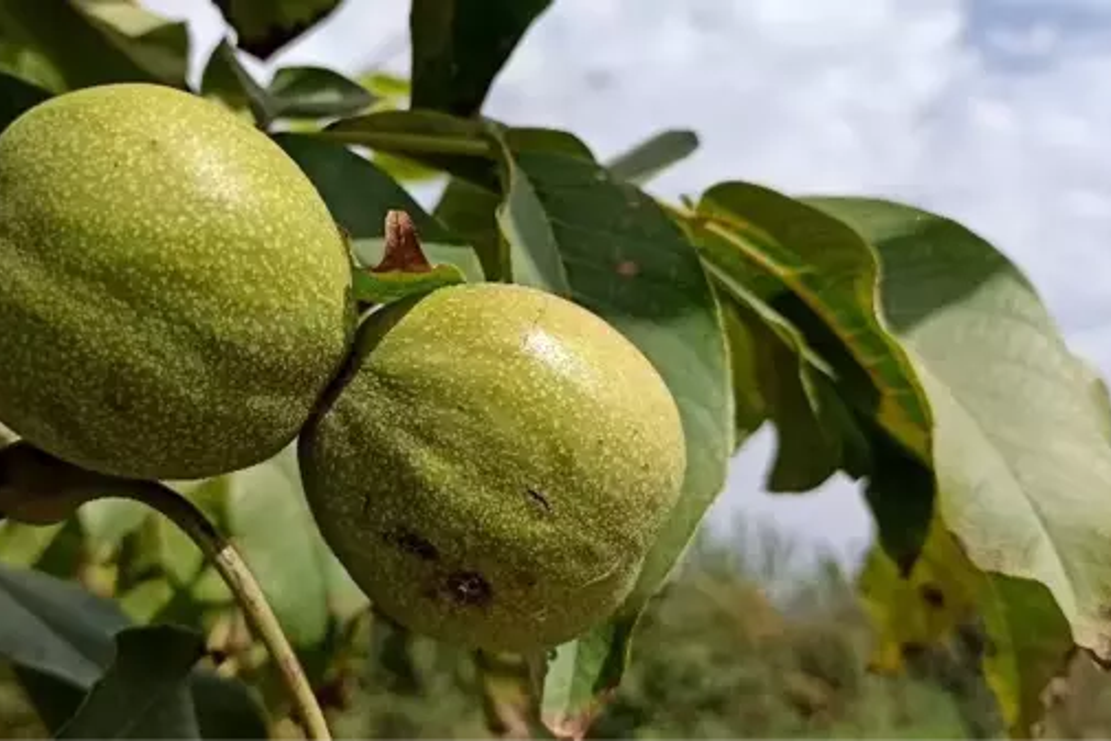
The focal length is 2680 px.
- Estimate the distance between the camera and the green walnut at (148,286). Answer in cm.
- ~30.7 cm
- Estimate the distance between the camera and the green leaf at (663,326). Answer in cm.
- ~37.1 cm
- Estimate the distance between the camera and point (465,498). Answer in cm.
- ~31.7 cm
